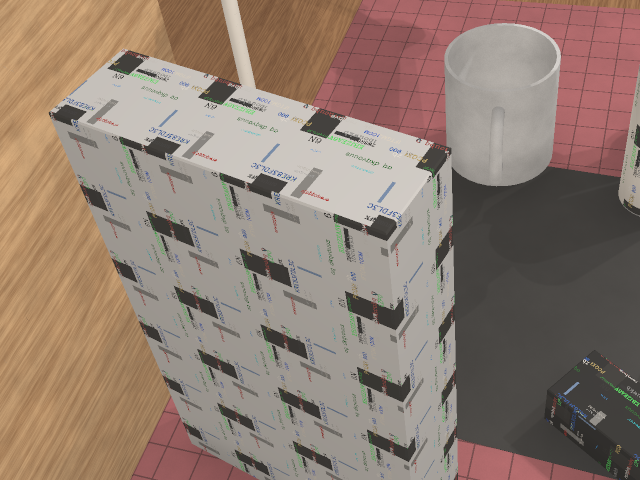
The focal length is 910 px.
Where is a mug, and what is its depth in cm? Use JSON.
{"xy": [501, 109], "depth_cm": 70.2}
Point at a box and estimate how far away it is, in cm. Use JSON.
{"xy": [277, 269], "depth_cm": 40.1}
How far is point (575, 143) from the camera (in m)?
0.792
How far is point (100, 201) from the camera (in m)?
0.450
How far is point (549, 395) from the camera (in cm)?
58.8
